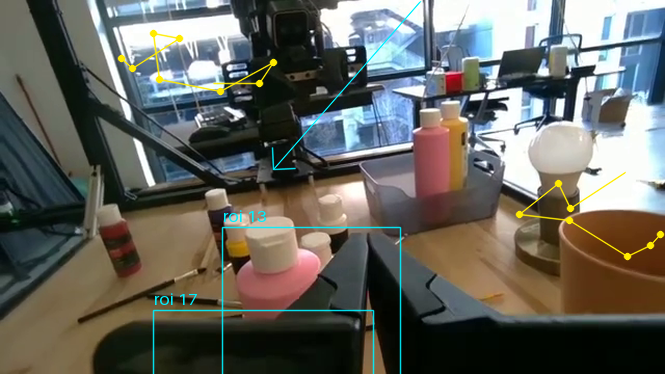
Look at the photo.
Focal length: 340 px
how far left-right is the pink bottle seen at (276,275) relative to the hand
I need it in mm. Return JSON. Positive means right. {"right_mm": -45}
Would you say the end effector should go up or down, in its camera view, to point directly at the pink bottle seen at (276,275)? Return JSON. {"value": "down"}
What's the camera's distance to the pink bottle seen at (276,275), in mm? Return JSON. {"value_mm": 183}
